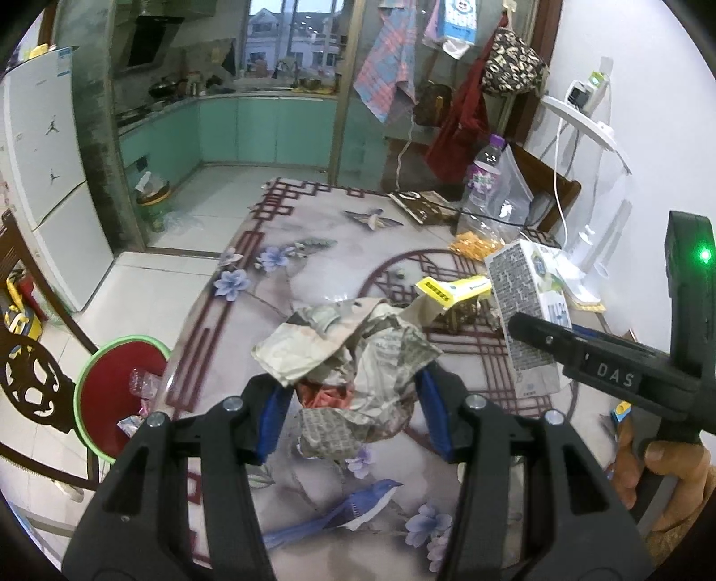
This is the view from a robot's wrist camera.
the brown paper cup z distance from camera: not in the image
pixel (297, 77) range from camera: 2173mm
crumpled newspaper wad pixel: (354, 353)
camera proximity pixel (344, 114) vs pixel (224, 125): pixel (344, 114)
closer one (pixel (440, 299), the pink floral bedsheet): pink floral bedsheet not found
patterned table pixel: (313, 250)
